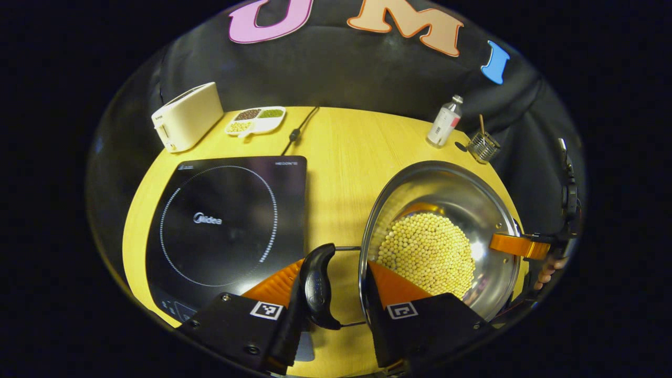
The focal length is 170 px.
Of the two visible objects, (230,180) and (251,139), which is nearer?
(230,180)

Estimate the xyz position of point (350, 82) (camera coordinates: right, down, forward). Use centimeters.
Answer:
(4.2, -35.6, 37.9)

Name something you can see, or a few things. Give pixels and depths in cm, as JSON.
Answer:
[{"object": "pot", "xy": [438, 237], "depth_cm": 18.5}, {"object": "table", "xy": [336, 152], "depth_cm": 33.5}, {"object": "cooktop", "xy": [226, 226], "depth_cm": 16.8}]

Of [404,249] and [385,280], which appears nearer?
[385,280]

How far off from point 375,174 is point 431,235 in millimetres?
168

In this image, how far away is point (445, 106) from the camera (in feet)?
1.00

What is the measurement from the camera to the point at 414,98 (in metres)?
0.41

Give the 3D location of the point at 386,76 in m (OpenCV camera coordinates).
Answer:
(0.145, -0.373, 0.352)

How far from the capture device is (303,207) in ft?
0.66

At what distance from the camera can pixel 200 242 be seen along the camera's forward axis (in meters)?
0.15

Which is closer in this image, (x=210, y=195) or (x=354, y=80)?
(x=210, y=195)

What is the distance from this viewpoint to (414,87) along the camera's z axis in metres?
0.37

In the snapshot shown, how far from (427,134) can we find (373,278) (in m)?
0.46

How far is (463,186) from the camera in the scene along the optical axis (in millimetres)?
172

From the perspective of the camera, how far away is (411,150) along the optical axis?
371mm

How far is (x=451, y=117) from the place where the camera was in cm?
30.3

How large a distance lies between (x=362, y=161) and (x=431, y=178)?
172mm

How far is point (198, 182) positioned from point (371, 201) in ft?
0.94
